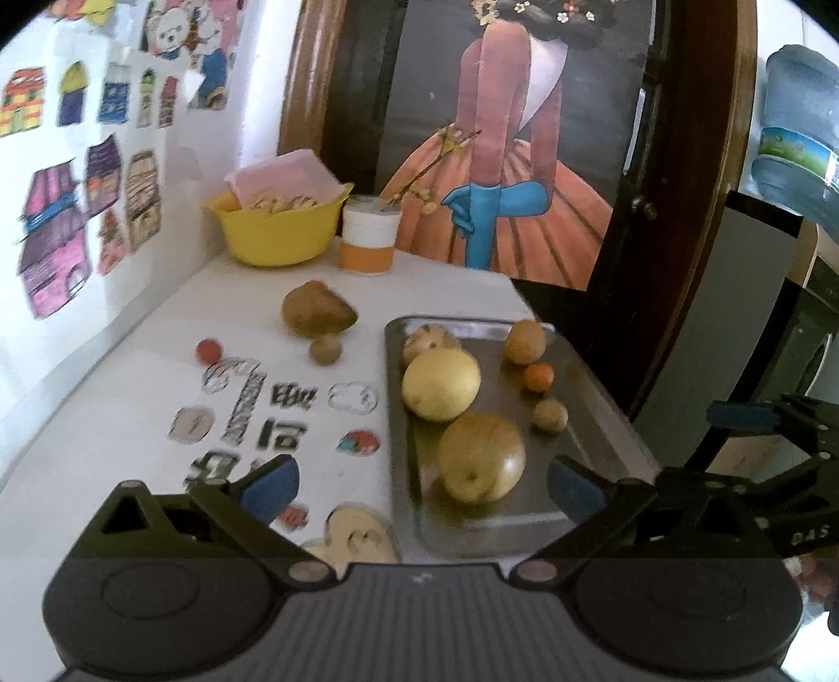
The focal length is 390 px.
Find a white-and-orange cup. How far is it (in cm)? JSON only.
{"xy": [368, 242], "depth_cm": 51.8}
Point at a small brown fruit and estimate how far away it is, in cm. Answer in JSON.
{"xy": [549, 415], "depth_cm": 30.0}
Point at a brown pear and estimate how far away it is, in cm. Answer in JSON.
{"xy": [481, 457], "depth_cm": 21.7}
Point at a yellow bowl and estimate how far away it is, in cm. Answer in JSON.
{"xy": [278, 231], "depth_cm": 45.6}
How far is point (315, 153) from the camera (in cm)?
56.8
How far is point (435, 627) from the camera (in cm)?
4.4
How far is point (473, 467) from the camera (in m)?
0.215
